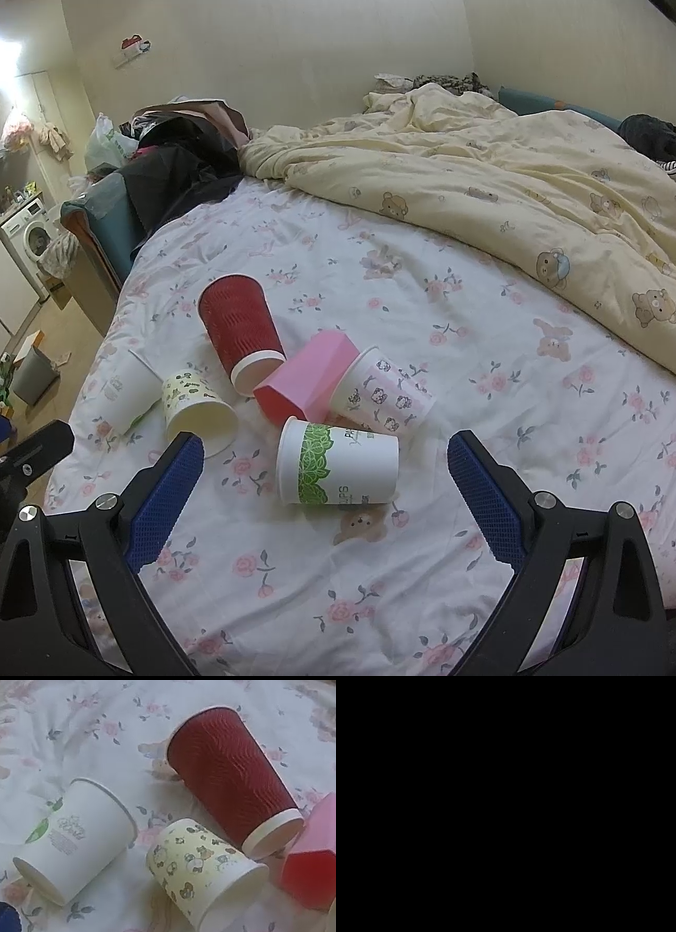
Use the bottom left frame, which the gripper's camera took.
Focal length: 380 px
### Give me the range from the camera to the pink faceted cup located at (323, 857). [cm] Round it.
26

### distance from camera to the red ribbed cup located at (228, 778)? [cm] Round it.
31

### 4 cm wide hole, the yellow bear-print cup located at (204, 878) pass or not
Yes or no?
No.

